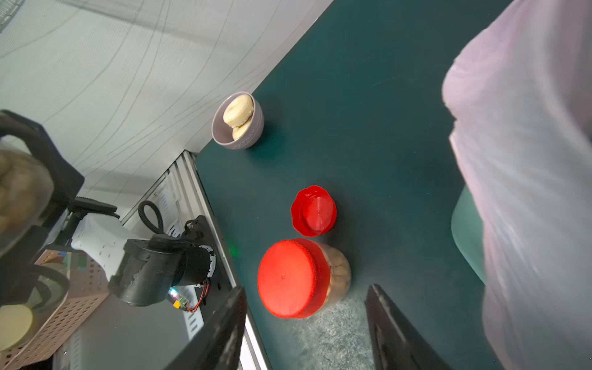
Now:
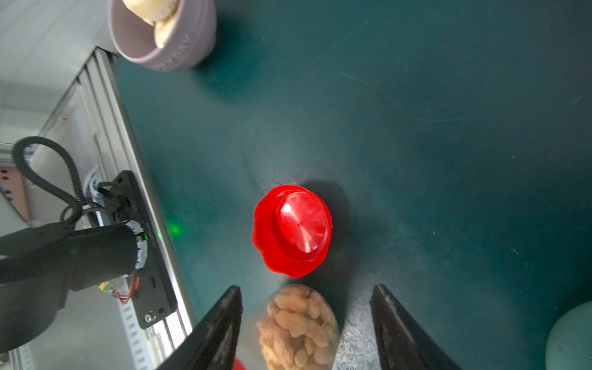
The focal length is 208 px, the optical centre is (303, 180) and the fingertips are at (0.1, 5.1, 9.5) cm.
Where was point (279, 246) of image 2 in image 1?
[306, 227]
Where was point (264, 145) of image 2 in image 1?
[293, 177]
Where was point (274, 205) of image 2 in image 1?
[302, 204]
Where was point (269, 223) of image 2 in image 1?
[300, 215]
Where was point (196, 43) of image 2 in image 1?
[256, 134]
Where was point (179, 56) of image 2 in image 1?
[248, 139]
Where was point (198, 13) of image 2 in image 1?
[259, 119]
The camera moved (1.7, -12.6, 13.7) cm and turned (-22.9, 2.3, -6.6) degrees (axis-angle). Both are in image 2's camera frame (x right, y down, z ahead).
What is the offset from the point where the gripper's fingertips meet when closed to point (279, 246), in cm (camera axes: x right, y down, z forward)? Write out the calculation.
Match in image 1: (306, 227)
Lens distortion: small
Without the rotation = (306, 227) rotated by (22.9, -2.3, 6.6) degrees = (297, 142)
Parallax in y = 142 − 246 = -104 px
Pixels from centre = 142 − 180 = -38 px
Depth = (focal length × move down − pixels from centre × move ahead) / parallax = (208 × (-12.6) − (-38) × 13.7) / (-104) = (-2620.8 − (-520.6)) / (-104) = -2100.2 / (-104) = 20.2 cm
Right of the camera ≈ -2.3 cm
Down from the camera ≈ 6.0 cm
From the fingertips = (right, down, depth) − fingertips = (-2.3, 6.0, 20.2) − (0.1, 5.1, 9.5) = (-2.4, 0.9, 10.7) cm
Between the fingers? no
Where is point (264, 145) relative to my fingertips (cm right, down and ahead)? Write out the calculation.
Match in image 1: (293, 177)
Lens distortion: small
Without the rotation = (293, 177) rotated by (22.9, -2.3, 6.6) degrees = (289, 87)
Parallax in y = 87 − 145 = -58 px
Pixels from centre = 87 − 180 = -93 px
Depth = (focal length × move down − pixels from centre × move ahead) / parallax = (208 × (-12.6) − (-93) × 13.7) / (-58) = (-2620.8 − (-1274.1)) / (-58) = -1346.7 / (-58) = 23.2 cm
Right of the camera ≈ -4.3 cm
Down from the camera ≈ -3.6 cm
From the fingertips = (right, down, depth) − fingertips = (-4.3, -3.6, 23.2) − (0.1, 5.1, 9.5) = (-4.4, -8.7, 13.7) cm
Between the fingers? no
